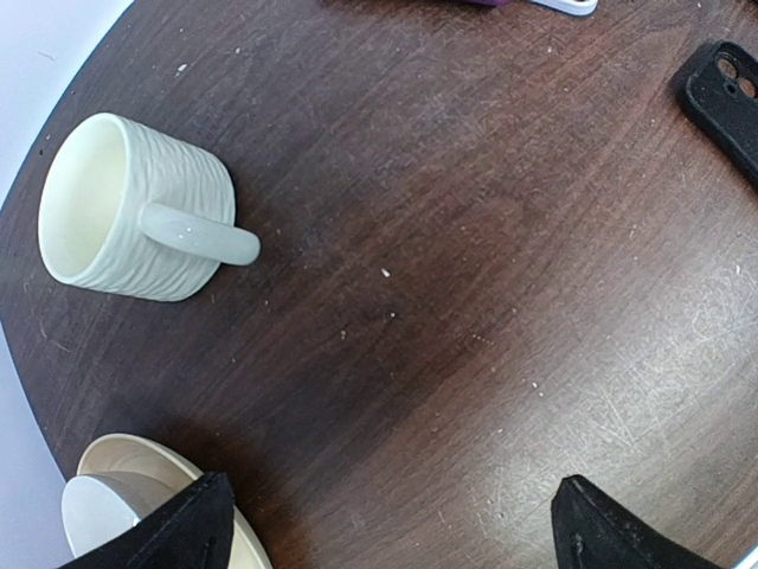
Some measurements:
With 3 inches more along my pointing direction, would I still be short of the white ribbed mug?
yes
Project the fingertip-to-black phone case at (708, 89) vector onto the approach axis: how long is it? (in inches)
approx. 4.9 inches
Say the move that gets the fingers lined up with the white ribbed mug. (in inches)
left 4.6 inches; up 2.5 inches
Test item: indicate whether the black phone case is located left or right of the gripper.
right
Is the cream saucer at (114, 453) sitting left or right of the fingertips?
left
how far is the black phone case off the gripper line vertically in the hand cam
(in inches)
up 5.1 inches
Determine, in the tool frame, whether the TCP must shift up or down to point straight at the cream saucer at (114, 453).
down
